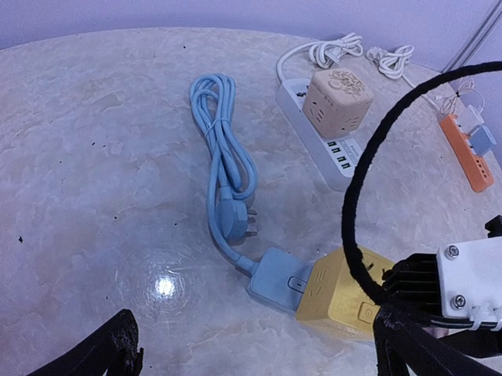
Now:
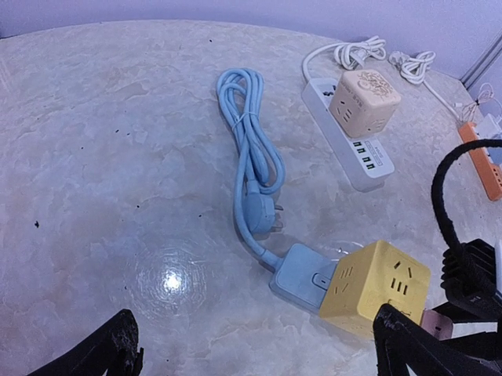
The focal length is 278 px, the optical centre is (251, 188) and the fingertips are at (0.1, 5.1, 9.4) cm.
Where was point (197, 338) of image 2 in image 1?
[178, 344]
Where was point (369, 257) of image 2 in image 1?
[339, 261]
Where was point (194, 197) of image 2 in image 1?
[170, 205]
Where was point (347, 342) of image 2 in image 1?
[328, 343]
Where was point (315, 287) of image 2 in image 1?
[291, 291]
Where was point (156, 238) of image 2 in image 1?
[134, 248]
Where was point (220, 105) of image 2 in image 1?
[193, 112]
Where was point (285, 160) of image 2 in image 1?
[258, 164]
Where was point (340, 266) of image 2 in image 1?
[315, 269]
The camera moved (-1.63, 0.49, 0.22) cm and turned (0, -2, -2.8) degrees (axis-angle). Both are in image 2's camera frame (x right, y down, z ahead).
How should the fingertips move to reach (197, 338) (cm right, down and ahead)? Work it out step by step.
Same point in image 1: (178, 344)
Lens distortion: too large to triangulate
Depth by eye: about 20.4 cm
Right of the camera: about -4.5 cm
Down from the camera: about 12.4 cm
Offset = (right, down, depth) - fingertips = (-4.5, 12.4, 20.4) - (0.1, 5.1, 9.4) = (-4.6, 7.3, 11.0) cm
Between the fingers? no
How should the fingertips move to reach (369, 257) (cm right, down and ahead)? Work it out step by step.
Same point in image 1: (339, 261)
Lens distortion: too large to triangulate
Depth by eye: about 18.1 cm
Right of the camera: about 8.3 cm
Down from the camera: about 4.9 cm
Offset = (right, down, depth) - fingertips = (8.3, 4.9, 18.1) - (0.1, 5.1, 9.4) = (8.2, -0.2, 8.7) cm
Between the fingers? no
